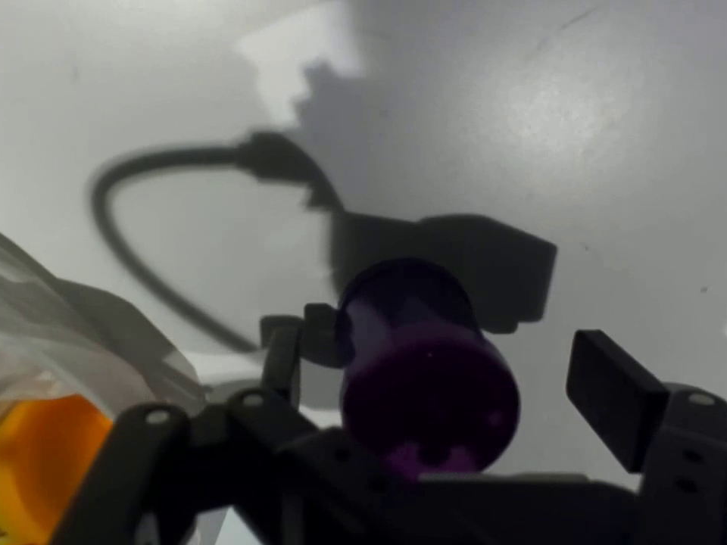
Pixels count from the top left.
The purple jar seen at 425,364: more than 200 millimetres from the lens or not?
Nope

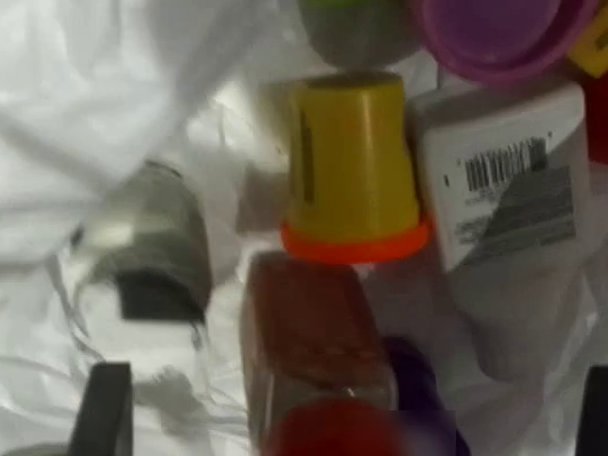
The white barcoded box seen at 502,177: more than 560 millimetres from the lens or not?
Nope

